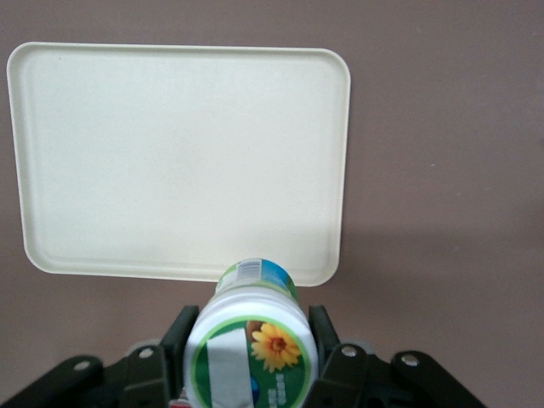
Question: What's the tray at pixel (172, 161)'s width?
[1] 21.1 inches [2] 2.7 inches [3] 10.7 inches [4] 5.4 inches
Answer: 3

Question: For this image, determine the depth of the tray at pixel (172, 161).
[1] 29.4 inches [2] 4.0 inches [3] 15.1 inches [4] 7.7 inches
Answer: 3

